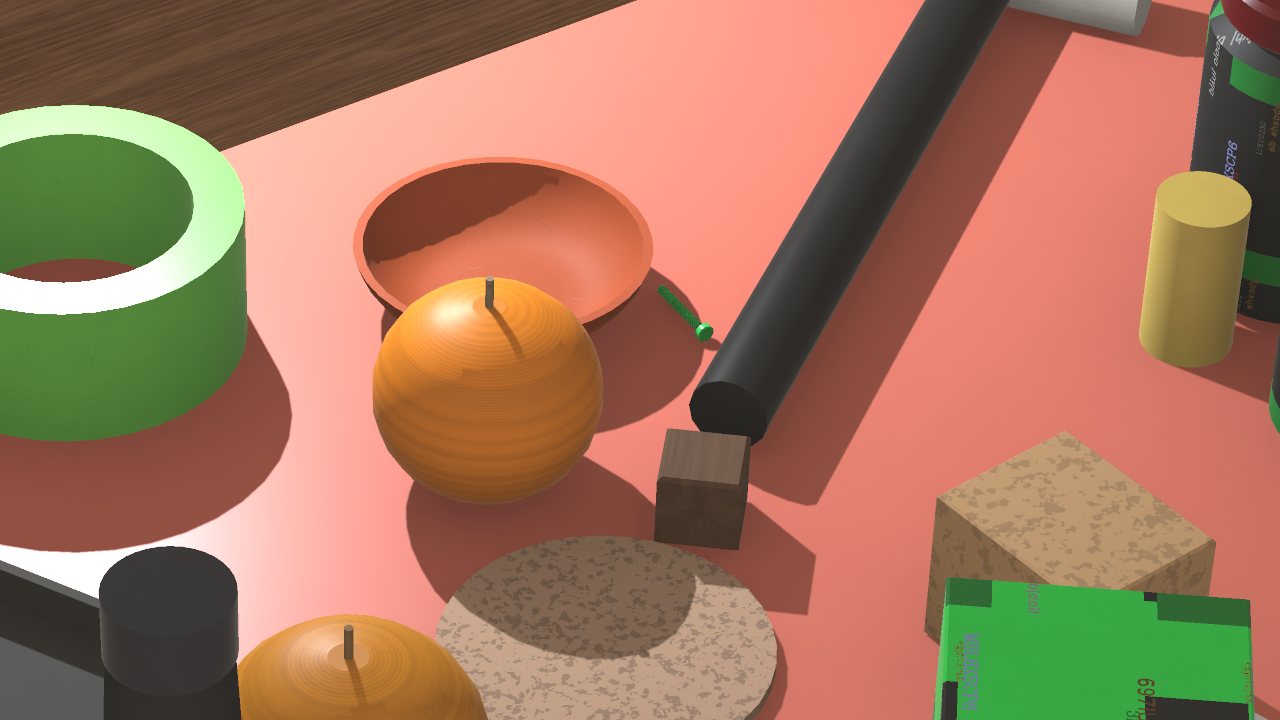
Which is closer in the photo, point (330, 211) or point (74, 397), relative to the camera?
point (74, 397)

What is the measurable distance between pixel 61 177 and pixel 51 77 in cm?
154.7

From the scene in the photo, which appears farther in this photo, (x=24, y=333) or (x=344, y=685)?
(x=24, y=333)

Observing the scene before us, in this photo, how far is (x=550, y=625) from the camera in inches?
54.67

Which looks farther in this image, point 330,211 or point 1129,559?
point 330,211

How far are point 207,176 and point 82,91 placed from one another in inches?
61.57

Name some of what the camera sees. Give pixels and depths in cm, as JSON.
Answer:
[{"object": "bolt", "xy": [700, 328], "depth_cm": 149.9}, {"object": "cylinder", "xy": [1194, 268], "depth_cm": 147.7}]

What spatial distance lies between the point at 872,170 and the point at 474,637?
0.783ft

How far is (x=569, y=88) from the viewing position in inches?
63.28

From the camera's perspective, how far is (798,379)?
1489mm

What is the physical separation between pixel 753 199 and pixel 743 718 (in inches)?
9.95

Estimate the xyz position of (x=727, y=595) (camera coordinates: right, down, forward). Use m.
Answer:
(0.025, 0.068, 1.402)

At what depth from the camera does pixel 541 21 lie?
3.103 metres

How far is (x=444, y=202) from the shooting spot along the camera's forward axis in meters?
1.532

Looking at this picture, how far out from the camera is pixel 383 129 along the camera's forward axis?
5.201 feet

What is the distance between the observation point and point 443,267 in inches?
59.87

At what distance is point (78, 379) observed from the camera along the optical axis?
1439mm

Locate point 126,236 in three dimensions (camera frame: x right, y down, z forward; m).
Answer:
(-0.161, -0.039, 1.516)
